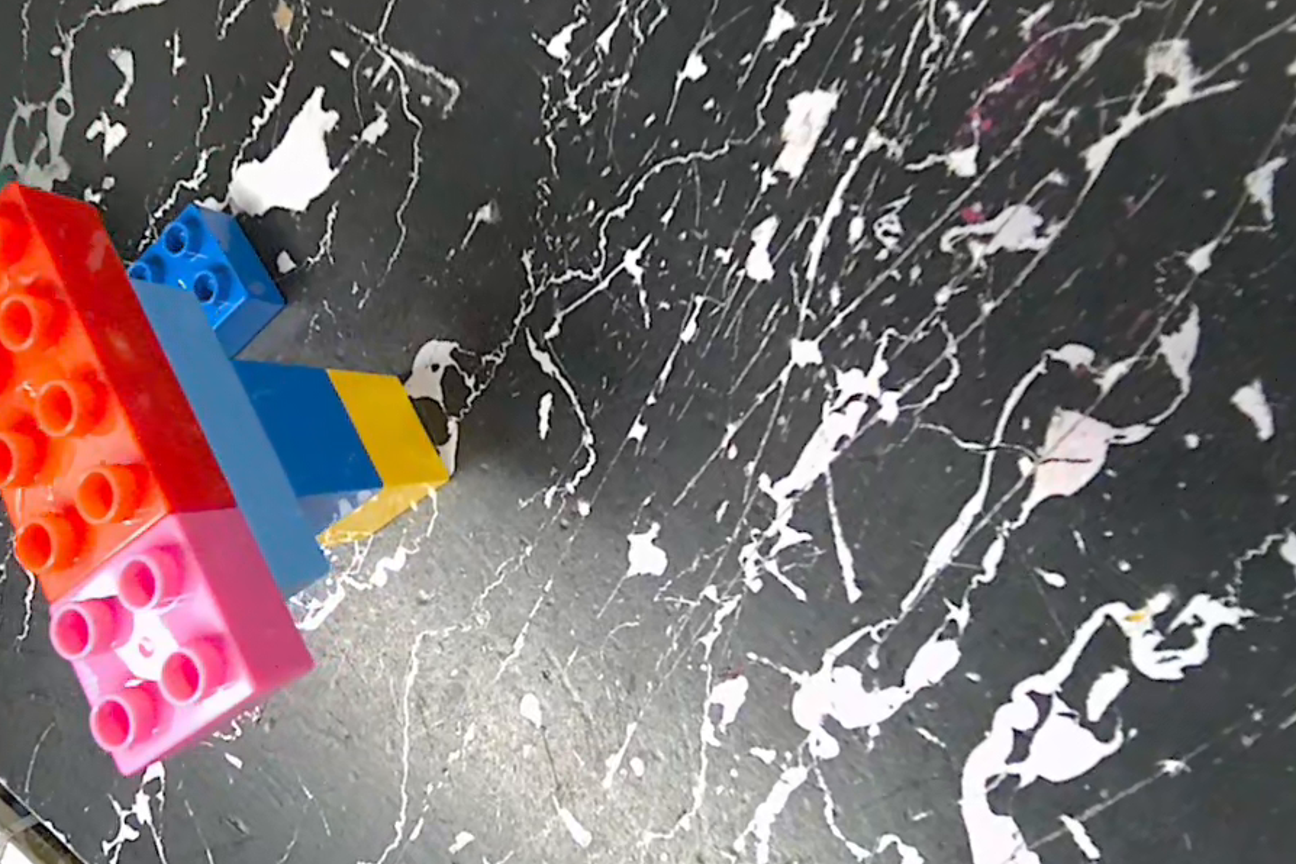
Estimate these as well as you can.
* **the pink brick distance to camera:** 6.3 inches
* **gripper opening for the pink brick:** 1.4 inches
